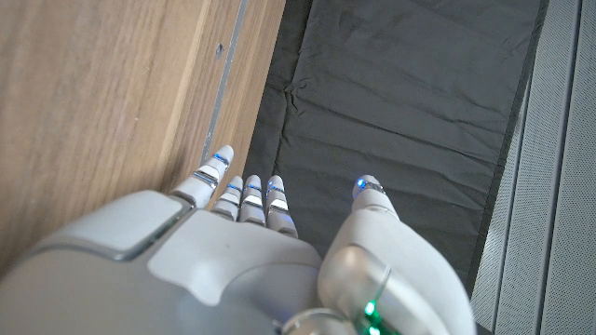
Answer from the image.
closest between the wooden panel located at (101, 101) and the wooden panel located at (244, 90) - the wooden panel located at (101, 101)
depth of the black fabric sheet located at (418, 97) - 0.685 m
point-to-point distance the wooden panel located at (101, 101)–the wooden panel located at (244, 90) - 0.260 m
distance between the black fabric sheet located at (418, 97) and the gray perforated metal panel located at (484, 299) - 1.395 m
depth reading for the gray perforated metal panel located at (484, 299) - 1.302 m
